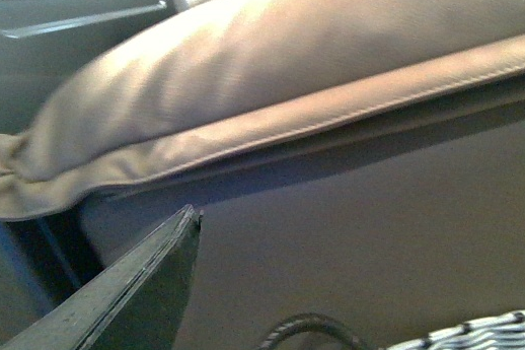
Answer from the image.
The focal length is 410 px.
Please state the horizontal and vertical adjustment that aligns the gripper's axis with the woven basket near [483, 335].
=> right: 124 mm, then down: 245 mm
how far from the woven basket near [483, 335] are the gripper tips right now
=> 300 mm
